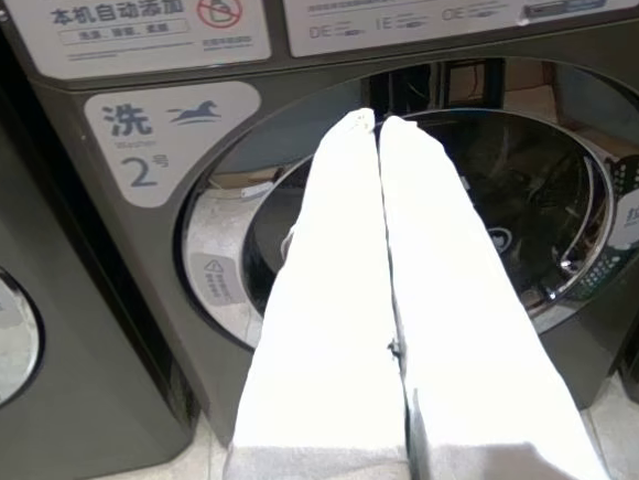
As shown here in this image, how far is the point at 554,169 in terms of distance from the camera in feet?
2.440

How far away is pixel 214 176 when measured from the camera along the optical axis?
686 mm

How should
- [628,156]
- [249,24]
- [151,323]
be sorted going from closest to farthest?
[249,24]
[628,156]
[151,323]

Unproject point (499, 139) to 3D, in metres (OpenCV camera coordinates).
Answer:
(0.174, -0.098, 0.696)

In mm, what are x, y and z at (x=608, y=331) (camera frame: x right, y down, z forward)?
(412, 129, 1042)

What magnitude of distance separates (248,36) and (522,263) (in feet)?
1.575

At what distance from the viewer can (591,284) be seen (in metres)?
0.913

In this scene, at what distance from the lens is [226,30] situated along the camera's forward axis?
541 mm

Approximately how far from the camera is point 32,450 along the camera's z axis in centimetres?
114.2

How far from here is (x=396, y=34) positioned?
0.560 meters

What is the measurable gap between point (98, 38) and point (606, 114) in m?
0.463

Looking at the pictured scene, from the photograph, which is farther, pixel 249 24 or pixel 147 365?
pixel 147 365

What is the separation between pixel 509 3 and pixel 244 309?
0.471 m

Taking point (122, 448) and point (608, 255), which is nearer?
point (608, 255)

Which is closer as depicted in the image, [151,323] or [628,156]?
[628,156]

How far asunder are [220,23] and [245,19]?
1.9 cm

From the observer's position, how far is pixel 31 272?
2.594 ft

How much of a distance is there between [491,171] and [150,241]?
0.362 meters

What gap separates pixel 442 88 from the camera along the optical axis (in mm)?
624

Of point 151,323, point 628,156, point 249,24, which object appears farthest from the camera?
point 151,323

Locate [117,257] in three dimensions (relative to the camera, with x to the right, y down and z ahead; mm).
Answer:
(-247, 21, 878)

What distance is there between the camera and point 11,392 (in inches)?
38.31

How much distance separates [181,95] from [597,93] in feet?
1.225
